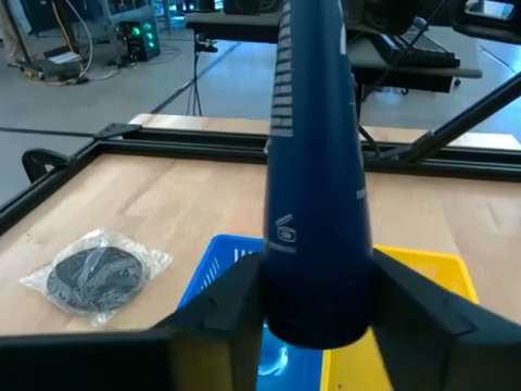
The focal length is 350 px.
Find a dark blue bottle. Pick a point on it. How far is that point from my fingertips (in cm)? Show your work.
Where the fingertips would meet: at (313, 260), depth ≈ 11.0 cm
Dark blue bottle: at (319, 269), depth ≈ 8.5 cm
Forward = object depth − fingertip depth = 8.5 − 11.0 = -2.5 cm
Right of the fingertips ≈ -0.1 cm
Down from the fingertips ≈ -0.2 cm
Total distance = √(forward² + right² + down²) = √((-2.5)² + (-0.1)² + (-0.2)²) = 2.5 cm
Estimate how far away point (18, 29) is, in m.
3.80
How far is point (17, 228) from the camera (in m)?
0.42
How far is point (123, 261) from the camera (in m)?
0.36
